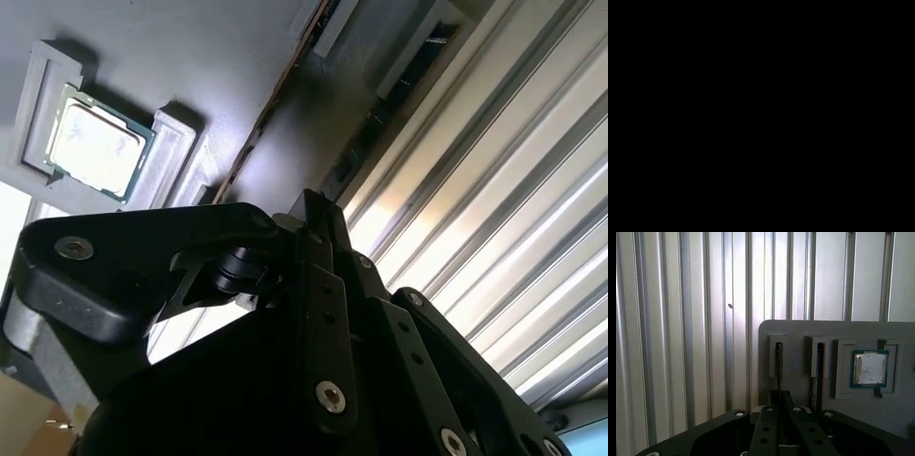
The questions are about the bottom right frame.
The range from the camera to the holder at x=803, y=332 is 17.5 cm.
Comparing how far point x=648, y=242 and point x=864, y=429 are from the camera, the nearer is point x=864, y=429.
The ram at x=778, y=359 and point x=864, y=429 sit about 9.5 cm from each other.
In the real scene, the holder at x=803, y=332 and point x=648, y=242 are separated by 16.4 cm, point to point.
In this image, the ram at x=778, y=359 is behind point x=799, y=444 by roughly 8.6 cm.
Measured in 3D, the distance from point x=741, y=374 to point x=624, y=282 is 13.9 cm.
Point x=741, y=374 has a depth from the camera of 18.5 cm.
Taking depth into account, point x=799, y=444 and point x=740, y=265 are 15.6 cm apart.
